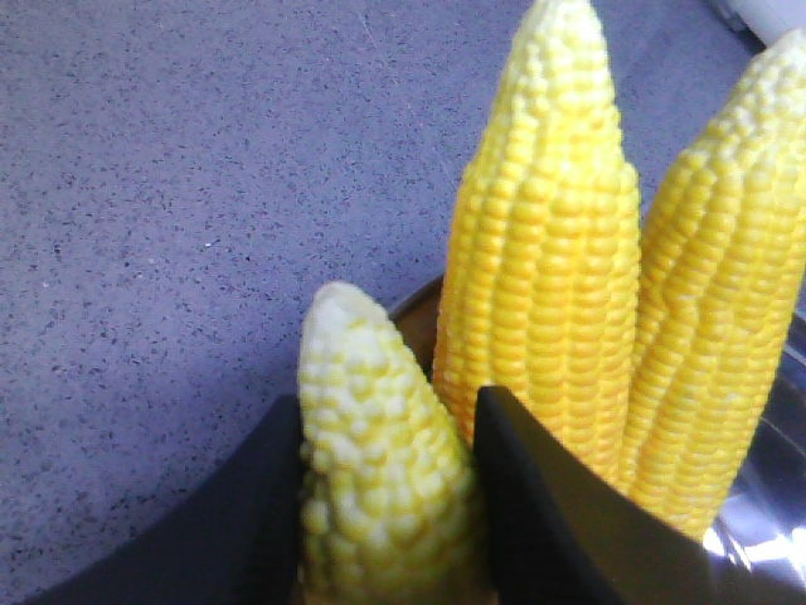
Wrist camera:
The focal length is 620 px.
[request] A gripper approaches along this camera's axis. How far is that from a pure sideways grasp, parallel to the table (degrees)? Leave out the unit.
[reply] 54
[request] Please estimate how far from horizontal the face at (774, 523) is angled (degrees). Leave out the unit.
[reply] 69
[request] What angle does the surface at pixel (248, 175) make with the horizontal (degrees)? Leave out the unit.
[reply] 0
